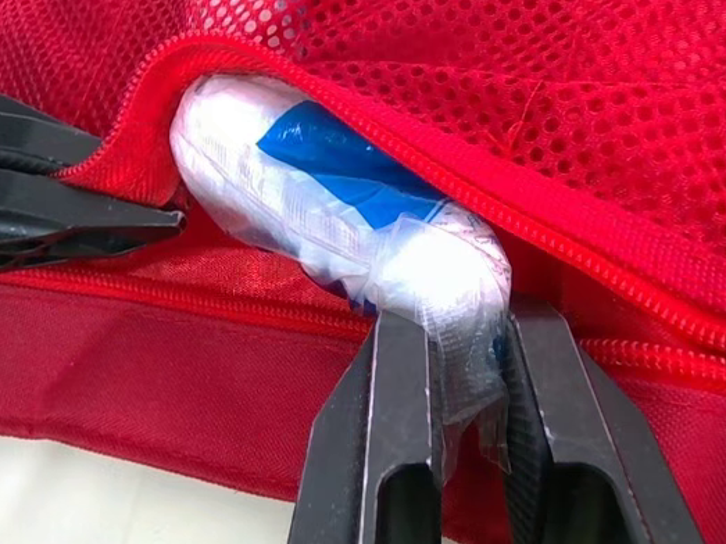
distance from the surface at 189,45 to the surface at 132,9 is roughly 0.07m
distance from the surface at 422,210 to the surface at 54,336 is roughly 0.11m
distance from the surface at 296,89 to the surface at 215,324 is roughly 0.06m
